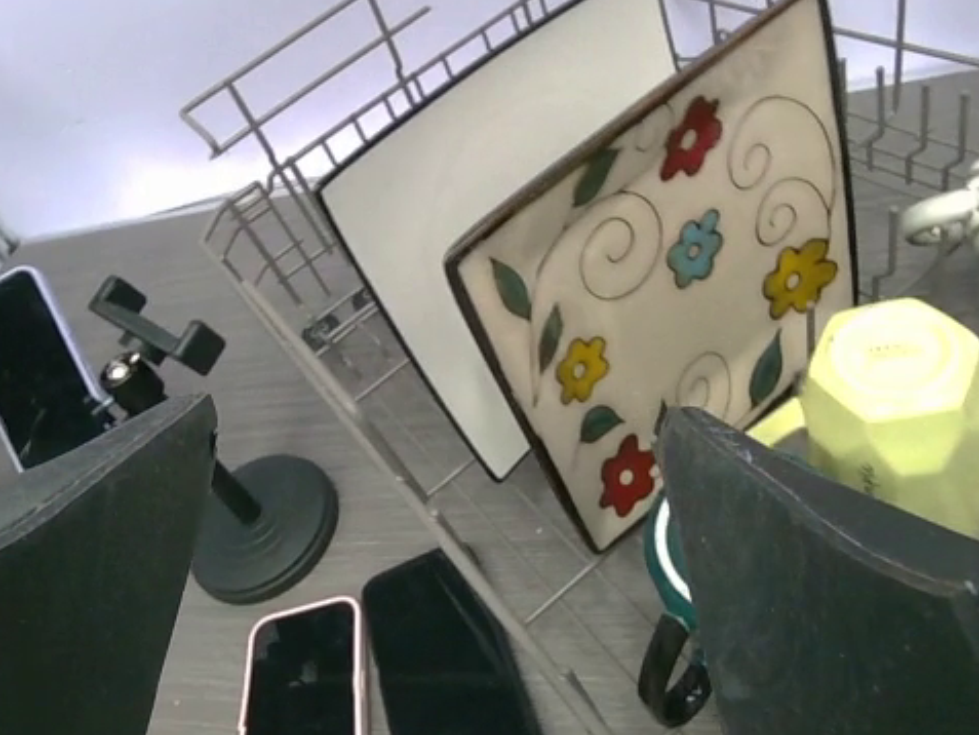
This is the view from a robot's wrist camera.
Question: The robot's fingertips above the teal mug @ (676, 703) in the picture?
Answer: Yes

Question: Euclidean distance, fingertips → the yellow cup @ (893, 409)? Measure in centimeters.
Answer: 23.5 cm

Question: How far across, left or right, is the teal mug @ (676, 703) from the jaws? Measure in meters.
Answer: Right by 0.102 m

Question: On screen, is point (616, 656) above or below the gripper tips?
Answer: Below

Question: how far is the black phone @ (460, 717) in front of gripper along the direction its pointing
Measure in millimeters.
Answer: 31 mm

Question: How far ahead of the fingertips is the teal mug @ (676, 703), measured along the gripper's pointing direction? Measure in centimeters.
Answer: 1.6 cm

